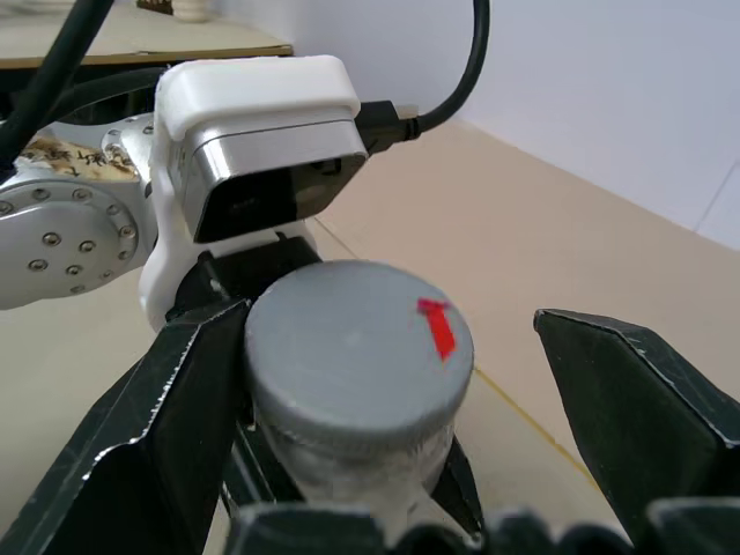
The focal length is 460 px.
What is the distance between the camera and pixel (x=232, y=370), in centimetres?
8.5 cm.
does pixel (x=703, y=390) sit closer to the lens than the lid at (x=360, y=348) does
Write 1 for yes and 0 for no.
1
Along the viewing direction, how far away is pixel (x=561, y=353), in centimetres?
9.0 cm.
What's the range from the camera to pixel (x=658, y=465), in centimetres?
6.5 cm.
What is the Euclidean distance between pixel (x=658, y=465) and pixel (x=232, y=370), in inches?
2.8 in.
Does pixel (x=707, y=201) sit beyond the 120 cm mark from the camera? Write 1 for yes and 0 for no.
0
